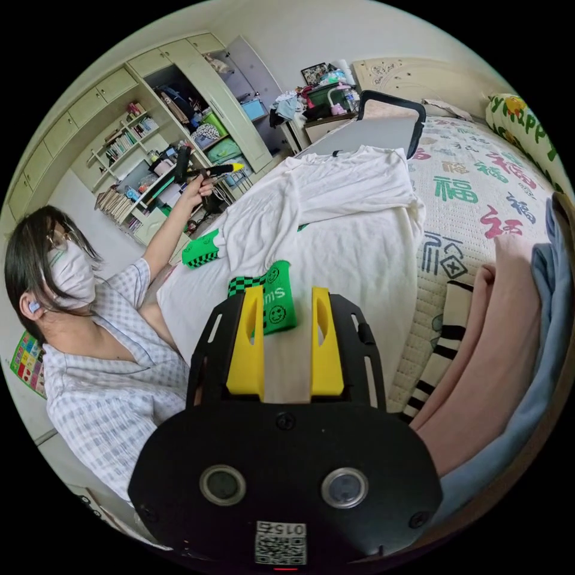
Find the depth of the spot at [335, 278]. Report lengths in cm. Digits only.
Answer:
20.6
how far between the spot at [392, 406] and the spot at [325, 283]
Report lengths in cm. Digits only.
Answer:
16.0
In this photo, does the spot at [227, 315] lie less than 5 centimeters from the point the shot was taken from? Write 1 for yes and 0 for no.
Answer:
0
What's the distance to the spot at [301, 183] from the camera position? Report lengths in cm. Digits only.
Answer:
39.2
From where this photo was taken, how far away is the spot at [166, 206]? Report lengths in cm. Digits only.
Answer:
172.2
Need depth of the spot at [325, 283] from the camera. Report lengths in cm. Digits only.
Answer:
20.9
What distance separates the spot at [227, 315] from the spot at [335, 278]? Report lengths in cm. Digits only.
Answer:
15.1
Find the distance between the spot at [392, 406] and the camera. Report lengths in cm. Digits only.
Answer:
12.5
